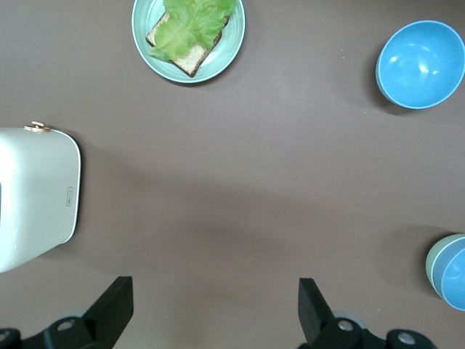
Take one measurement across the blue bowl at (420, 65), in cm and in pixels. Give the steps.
Physical size: about 13.5 cm
Opposite edges: (420, 21), (420, 108)
Size in the image = 108 - 21 = 87 px
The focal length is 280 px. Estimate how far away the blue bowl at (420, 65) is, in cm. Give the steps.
Depth = focal length * physical size / size in the image = 280 * 13.5 / 87 = 43.4 cm
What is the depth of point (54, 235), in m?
0.52
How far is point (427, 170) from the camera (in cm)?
52.1
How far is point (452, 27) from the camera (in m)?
0.48
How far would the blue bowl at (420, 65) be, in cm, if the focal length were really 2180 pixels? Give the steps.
Depth = focal length * physical size / size in the image = 2180 * 13.5 / 87 = 338.3 cm
